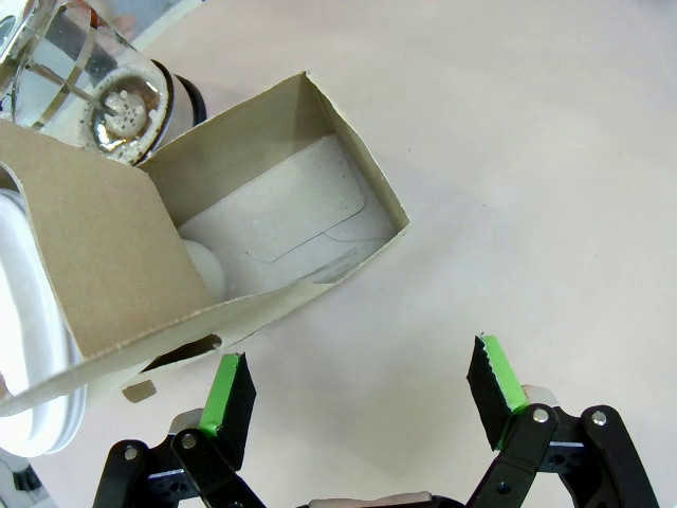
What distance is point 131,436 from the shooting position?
25.7cm

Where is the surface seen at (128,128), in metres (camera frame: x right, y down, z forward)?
(-0.112, -0.070, 0.175)

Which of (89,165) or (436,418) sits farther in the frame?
(436,418)

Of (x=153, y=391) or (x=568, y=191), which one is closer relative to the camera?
(x=568, y=191)

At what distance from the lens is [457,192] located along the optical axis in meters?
0.233

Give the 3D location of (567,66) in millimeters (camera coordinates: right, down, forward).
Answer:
(171, -145, 225)

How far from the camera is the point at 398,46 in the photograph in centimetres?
24.4

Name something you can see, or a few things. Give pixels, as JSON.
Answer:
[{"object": "glass carafe", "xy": [101, 89]}]

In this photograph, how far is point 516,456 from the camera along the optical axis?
75 millimetres

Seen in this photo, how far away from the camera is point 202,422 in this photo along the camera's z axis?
96 mm

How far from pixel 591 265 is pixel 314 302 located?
187mm

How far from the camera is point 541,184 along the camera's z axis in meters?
0.225

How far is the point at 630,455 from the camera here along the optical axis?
0.218 feet

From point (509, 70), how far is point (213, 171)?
0.699 feet

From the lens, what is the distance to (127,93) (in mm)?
167

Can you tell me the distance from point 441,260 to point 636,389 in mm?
179

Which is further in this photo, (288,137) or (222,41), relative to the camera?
(222,41)

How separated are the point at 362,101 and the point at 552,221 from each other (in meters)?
0.150
